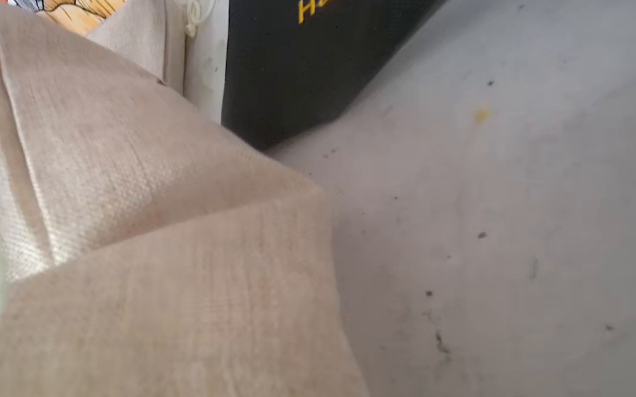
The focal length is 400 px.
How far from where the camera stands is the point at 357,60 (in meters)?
0.183

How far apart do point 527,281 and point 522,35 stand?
0.070m

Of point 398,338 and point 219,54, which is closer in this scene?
point 398,338

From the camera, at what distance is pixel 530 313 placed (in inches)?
5.00

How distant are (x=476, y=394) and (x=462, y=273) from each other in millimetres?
34

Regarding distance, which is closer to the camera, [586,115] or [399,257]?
[586,115]

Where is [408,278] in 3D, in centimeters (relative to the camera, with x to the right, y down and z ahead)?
(3.0, 2.7, 15.3)

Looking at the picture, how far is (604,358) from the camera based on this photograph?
0.114 meters

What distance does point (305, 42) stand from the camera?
0.216m

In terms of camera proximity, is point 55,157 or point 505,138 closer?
point 55,157

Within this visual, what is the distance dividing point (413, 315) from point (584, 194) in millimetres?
56

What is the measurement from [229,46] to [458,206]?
0.178 m

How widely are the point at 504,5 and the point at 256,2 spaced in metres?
0.151

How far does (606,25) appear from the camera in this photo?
13.5 cm

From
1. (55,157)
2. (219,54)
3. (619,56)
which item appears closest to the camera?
(55,157)

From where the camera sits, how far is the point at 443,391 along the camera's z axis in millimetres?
136

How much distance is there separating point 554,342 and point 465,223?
3.9 cm

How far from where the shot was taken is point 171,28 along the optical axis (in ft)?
1.028

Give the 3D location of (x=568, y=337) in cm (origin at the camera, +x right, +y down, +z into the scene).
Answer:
(6.1, 3.4, 12.0)

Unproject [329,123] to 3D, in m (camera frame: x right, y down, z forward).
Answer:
(0.002, -0.031, 0.201)

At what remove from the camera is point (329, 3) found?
0.690 feet

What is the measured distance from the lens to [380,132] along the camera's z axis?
178mm

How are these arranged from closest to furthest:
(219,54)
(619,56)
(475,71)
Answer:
(619,56) < (475,71) < (219,54)
